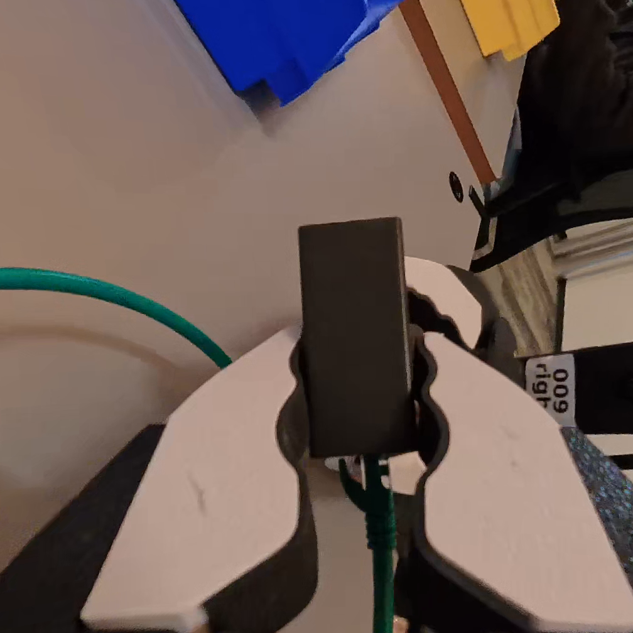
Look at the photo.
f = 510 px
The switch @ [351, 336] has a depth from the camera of 4.4 inches.
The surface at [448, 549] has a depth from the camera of 2.6 inches.
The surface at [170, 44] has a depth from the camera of 11.9 inches.
